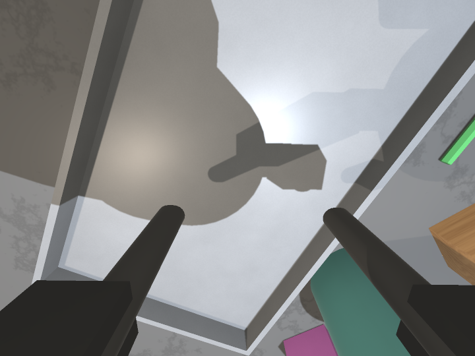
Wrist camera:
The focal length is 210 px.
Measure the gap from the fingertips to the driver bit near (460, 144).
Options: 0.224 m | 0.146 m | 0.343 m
0.146 m
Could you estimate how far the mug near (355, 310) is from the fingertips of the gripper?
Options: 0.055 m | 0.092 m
0.092 m
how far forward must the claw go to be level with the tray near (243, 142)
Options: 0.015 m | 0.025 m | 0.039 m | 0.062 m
0.039 m
